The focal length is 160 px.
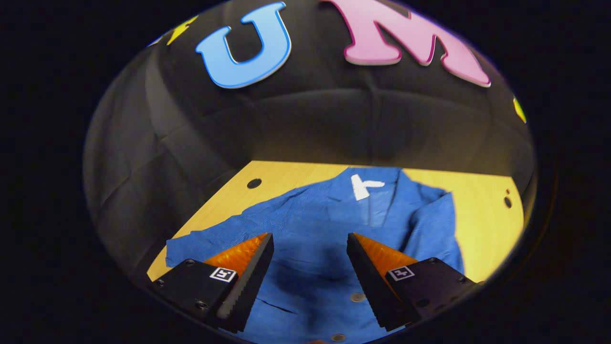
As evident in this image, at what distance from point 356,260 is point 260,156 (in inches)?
21.57

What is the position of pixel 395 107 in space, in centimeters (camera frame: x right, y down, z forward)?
(20.4, -17.9, 27.6)

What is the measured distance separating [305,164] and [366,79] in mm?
361

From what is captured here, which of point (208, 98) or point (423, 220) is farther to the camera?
point (208, 98)

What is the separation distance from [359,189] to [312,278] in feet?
0.83

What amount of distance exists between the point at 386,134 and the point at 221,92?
52.8 centimetres

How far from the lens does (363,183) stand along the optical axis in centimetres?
37.5

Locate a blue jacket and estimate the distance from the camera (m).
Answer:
(315, 215), 0.319 m

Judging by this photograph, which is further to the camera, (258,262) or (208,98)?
(208,98)

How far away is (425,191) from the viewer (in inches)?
11.34

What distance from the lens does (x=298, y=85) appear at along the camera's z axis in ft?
1.03

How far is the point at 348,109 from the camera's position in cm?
32.6

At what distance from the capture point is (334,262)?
0.709 ft

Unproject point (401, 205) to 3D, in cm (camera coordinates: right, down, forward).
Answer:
(20.7, 7.3, 28.5)

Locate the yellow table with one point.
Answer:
[482,215]

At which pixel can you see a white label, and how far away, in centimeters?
(363, 186), 36.6 centimeters

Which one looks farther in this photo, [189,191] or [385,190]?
[189,191]

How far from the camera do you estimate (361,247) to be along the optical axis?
11.3cm

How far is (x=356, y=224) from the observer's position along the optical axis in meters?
0.28

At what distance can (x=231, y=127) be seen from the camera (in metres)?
0.50
